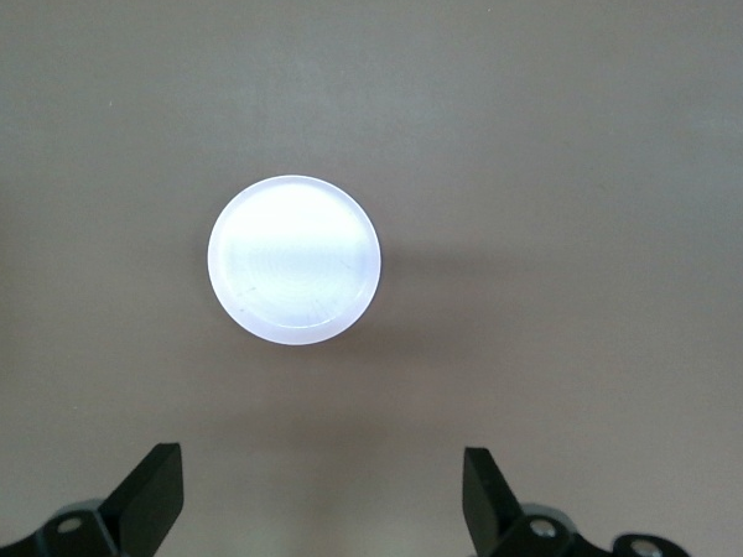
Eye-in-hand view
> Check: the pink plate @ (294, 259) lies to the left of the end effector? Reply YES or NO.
YES
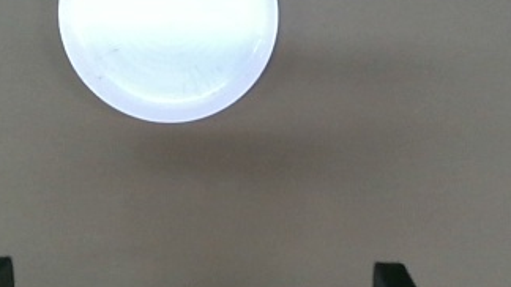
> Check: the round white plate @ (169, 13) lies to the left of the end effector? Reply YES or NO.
YES
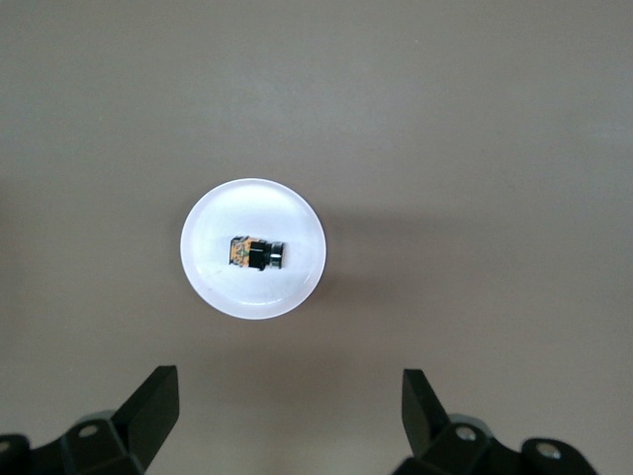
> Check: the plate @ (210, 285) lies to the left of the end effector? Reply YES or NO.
YES
